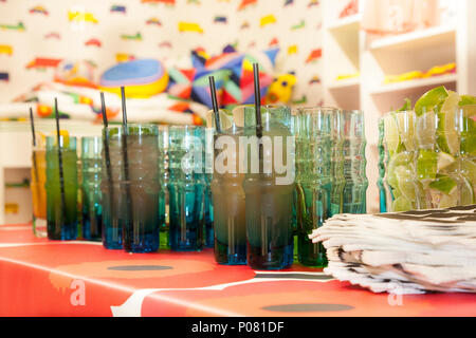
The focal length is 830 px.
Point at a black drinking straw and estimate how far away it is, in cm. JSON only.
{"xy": [125, 153], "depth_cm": 98.5}
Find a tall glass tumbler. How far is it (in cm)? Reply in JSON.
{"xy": [270, 188], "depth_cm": 83.7}
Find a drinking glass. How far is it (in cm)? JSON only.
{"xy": [61, 188], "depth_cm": 112.0}
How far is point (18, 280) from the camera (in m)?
0.918
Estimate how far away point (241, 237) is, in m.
0.873
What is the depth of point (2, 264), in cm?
94.7
